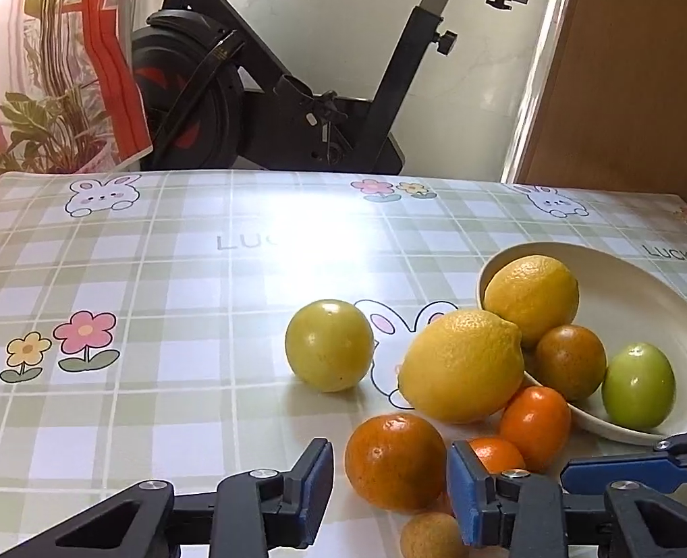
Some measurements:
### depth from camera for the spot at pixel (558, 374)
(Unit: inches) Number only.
9.8

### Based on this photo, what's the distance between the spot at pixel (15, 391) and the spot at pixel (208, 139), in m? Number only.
1.044

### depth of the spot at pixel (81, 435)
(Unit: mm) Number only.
218

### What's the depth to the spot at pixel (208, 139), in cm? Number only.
118.4

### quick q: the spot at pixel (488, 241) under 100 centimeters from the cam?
yes

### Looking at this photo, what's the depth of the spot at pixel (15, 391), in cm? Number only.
23.3

